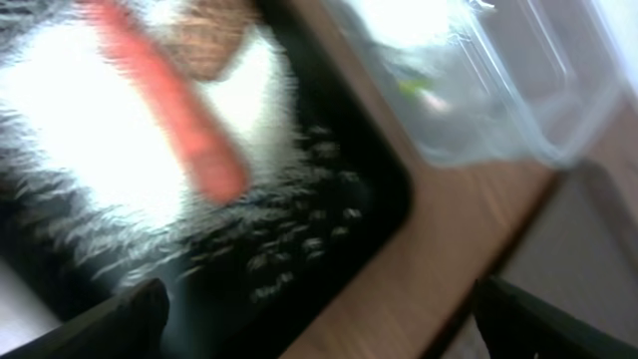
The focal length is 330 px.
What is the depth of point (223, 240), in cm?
19.0
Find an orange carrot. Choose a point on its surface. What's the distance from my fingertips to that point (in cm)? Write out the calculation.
Where the fingertips would meet: pixel (318, 294), depth ≈ 9.5 cm
Orange carrot: pixel (169, 110), depth ≈ 16.6 cm
Ahead = object depth − fingertip depth = 16.6 − 9.5 = 7.1 cm
Right of the fingertips ≈ -7.7 cm
Down from the fingertips ≈ -7.0 cm
Total distance = √(ahead² + right² + down²) = √(7.1² + (-7.7)² + (-7.0)²) = 12.6 cm
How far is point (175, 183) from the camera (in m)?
0.183
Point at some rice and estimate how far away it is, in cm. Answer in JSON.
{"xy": [79, 141], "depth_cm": 16.7}
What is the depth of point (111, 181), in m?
0.170
